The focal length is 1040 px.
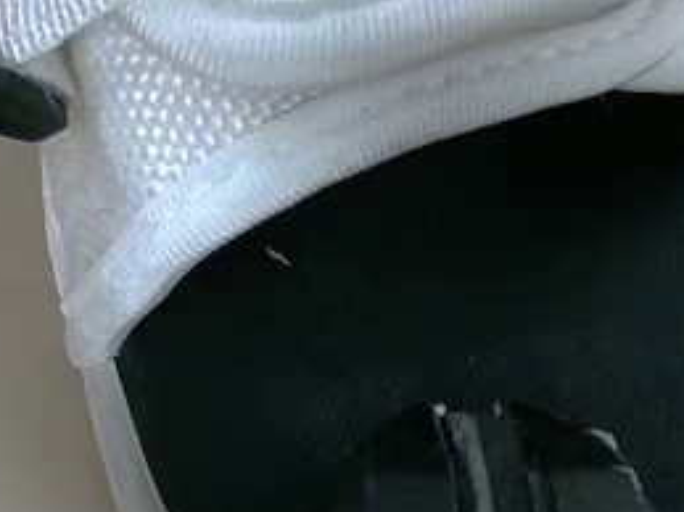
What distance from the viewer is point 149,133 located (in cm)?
9.8

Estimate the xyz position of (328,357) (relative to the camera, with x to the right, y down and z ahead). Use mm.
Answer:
(-1, 10, 104)

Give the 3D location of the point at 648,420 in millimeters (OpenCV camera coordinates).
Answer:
(31, 17, 103)

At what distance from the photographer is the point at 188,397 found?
4.16 inches

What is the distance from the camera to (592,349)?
10.5 cm

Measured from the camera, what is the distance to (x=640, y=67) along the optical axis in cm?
10.4

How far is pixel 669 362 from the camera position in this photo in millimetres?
107

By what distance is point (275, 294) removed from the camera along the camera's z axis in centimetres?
10.7

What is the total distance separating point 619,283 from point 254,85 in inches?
1.75

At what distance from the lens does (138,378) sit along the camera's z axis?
0.108m

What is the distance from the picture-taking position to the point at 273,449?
101 mm

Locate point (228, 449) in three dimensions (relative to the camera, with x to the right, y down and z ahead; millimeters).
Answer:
(-11, 20, 103)

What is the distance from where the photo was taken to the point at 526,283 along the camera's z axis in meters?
0.108
